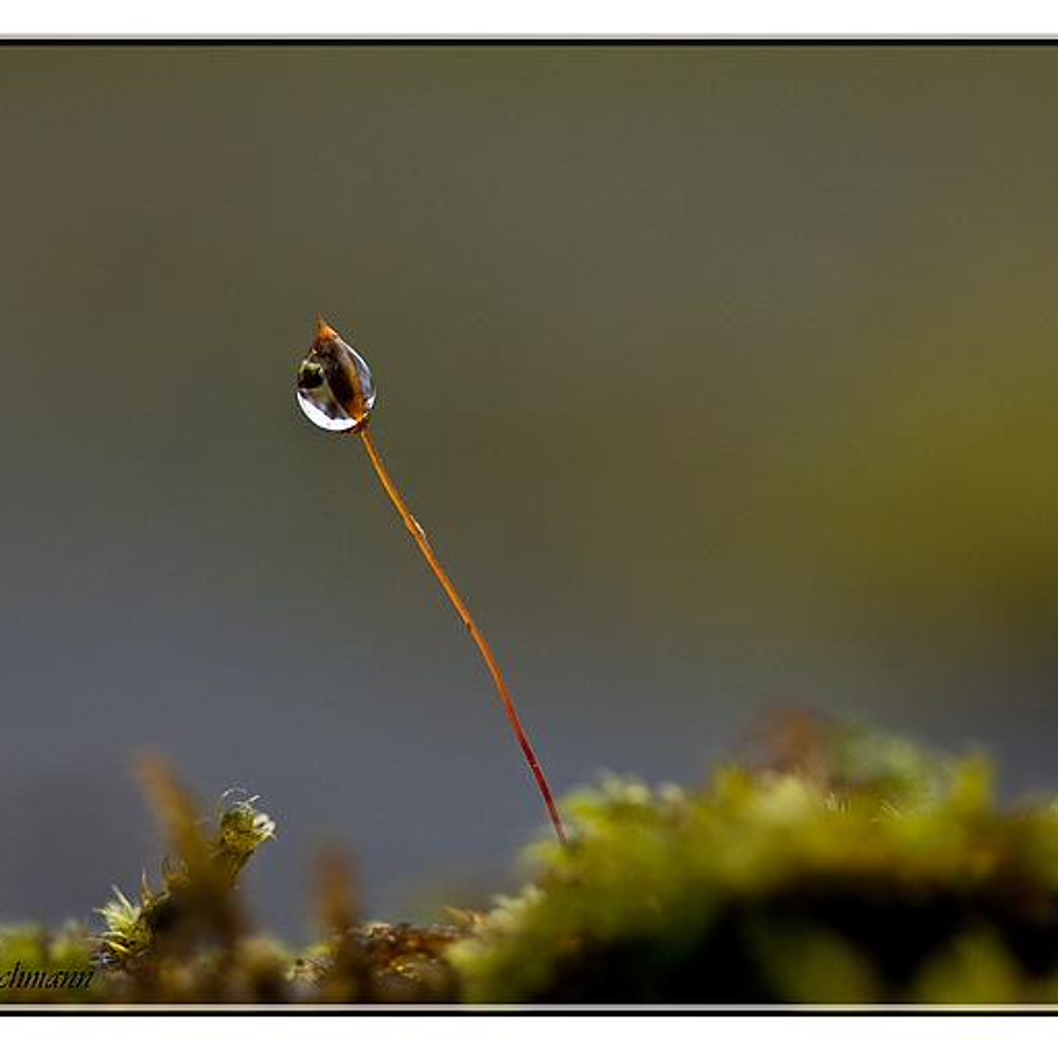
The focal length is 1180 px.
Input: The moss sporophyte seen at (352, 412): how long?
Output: 19 mm.
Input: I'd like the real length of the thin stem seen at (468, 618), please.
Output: 15 mm.
